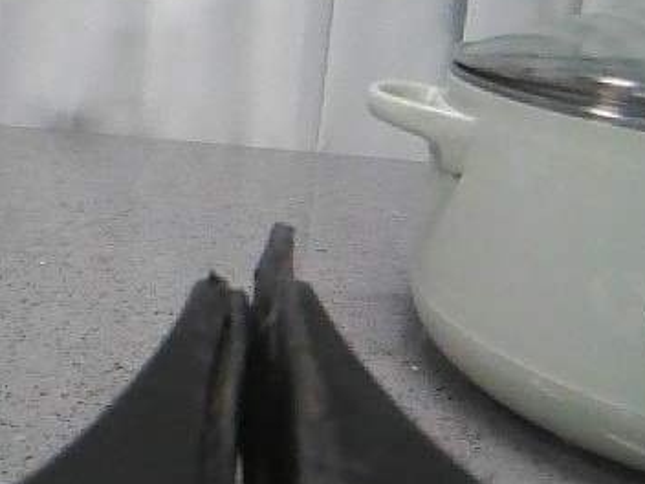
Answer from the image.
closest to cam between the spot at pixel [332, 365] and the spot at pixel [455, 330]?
spot at pixel [332, 365]

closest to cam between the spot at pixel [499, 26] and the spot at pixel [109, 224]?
spot at pixel [109, 224]

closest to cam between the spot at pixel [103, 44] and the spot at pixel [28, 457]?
spot at pixel [28, 457]

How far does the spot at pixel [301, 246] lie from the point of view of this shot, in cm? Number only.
56.2

